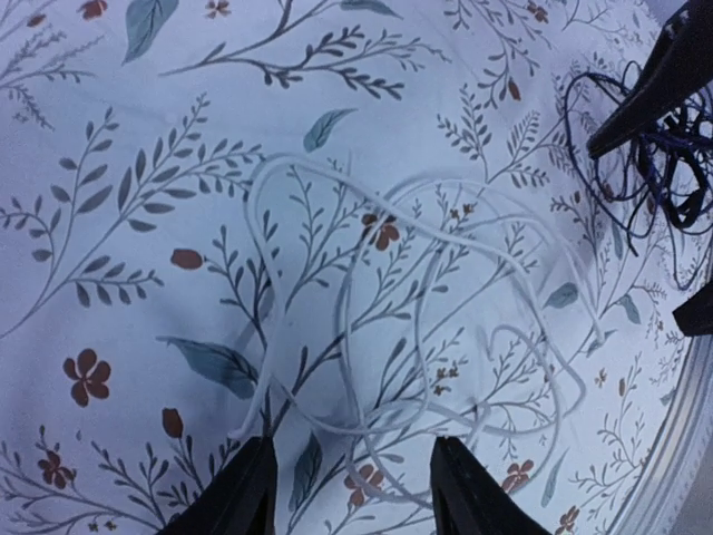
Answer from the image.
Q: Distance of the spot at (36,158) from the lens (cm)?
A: 9 cm
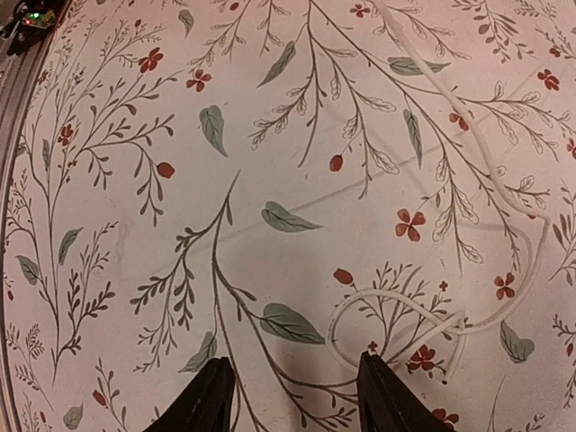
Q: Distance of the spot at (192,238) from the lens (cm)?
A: 14 cm
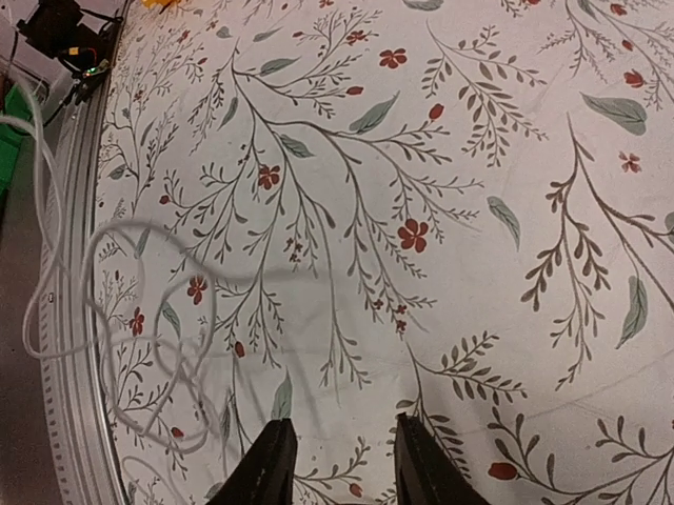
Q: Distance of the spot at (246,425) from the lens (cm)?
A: 16 cm
